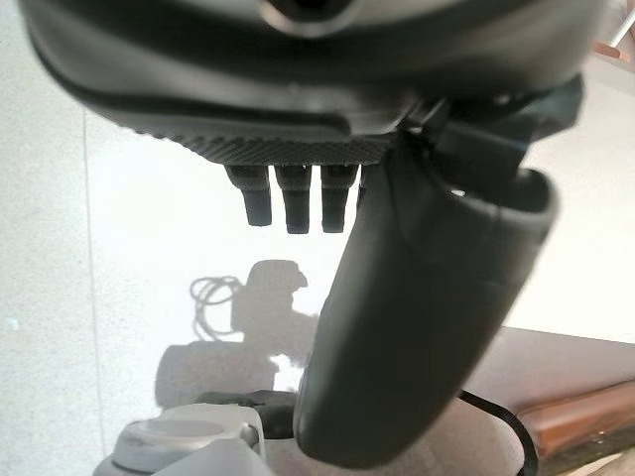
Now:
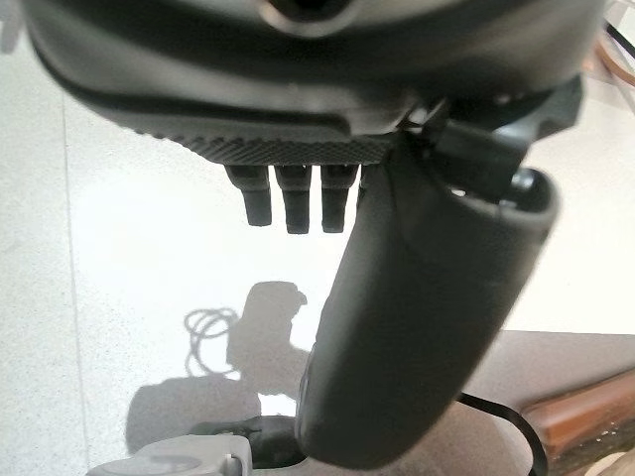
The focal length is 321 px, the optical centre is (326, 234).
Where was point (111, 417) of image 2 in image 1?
[124, 382]
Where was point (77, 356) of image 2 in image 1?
[93, 322]
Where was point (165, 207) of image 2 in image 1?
[180, 183]
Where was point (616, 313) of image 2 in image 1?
[620, 316]
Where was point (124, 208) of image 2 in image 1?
[140, 181]
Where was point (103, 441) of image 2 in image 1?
[115, 403]
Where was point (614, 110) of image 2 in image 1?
out of view
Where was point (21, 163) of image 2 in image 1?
[40, 129]
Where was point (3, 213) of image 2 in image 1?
[23, 179]
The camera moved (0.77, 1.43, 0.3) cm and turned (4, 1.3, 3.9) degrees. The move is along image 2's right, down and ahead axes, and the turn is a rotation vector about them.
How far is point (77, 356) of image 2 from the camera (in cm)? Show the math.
Same point in image 1: (93, 322)
Lens distortion: small
Corrected for the turn = (93, 322) rotated by (-4, -1.3, -3.9) degrees = (83, 365)
Shift in y = 365 - 356 = 9 px, too small to triangulate
Depth by eye: about 46.9 cm
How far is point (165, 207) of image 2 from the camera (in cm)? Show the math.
Same point in image 1: (180, 183)
Lens distortion: small
Corrected for the turn = (180, 183) rotated by (-4, -1.3, -3.9) degrees = (170, 216)
Shift in y = 216 - 207 = 9 px, too small to triangulate
Depth by eye: about 57.7 cm
